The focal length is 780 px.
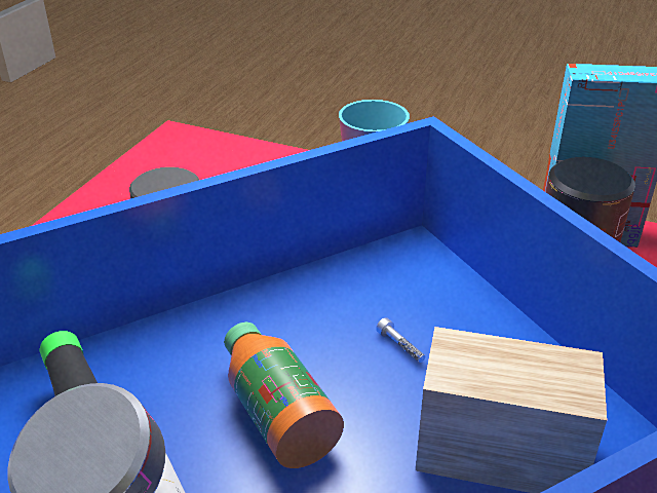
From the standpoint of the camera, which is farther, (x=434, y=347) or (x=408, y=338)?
(x=408, y=338)

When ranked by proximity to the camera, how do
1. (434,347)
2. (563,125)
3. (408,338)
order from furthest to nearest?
(563,125)
(408,338)
(434,347)

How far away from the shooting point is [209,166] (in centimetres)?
92.6

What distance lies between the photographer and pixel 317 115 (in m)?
2.392

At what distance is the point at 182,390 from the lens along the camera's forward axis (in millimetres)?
631

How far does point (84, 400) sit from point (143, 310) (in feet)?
0.788

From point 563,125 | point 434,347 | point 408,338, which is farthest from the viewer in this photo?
point 563,125

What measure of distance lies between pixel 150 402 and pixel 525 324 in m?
0.330

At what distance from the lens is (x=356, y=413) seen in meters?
0.611

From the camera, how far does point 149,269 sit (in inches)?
26.66

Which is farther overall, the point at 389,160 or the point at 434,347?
the point at 389,160

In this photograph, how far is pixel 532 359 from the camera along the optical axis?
0.539 m

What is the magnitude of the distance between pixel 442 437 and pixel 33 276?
344 mm

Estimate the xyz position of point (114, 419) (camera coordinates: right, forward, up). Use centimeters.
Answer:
(-12.3, 44.8, -10.0)

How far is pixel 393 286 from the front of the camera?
29.11 inches

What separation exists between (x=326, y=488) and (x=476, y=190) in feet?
1.010

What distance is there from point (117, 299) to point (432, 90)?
200.4 centimetres

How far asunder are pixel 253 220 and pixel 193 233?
0.187ft

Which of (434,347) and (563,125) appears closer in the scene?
(434,347)

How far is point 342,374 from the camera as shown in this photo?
646 millimetres

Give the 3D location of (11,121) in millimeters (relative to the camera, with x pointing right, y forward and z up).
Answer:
(-963, 2363, 380)

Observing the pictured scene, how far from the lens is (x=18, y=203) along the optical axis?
1992 mm

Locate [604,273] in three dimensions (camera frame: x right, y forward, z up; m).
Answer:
(0.212, 0.601, -0.021)
